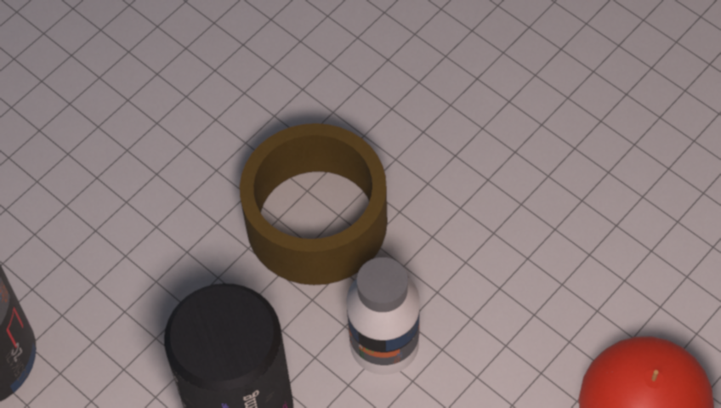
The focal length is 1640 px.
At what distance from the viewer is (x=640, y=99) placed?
1.125m

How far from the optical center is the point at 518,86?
3.716 feet

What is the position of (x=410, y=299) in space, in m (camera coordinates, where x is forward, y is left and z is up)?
(0.976, -0.030, -0.057)

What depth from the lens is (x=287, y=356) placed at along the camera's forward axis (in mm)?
1040

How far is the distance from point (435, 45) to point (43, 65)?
27.6 centimetres

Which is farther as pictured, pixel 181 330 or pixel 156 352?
pixel 156 352

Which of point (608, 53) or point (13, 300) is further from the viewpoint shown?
point (608, 53)

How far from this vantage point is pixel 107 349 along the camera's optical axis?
104.5 cm

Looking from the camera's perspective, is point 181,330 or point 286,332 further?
point 286,332

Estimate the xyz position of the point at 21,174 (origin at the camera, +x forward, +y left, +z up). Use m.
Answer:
(1.109, 0.230, 0.020)

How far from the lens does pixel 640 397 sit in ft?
3.095

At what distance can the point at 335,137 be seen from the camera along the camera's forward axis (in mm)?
1061

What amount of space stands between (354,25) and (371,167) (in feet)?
0.500

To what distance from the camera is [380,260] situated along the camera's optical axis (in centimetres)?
96.9

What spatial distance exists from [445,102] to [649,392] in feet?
0.913

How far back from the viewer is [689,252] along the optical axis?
3.503 ft

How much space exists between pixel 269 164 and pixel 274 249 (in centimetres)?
6.5

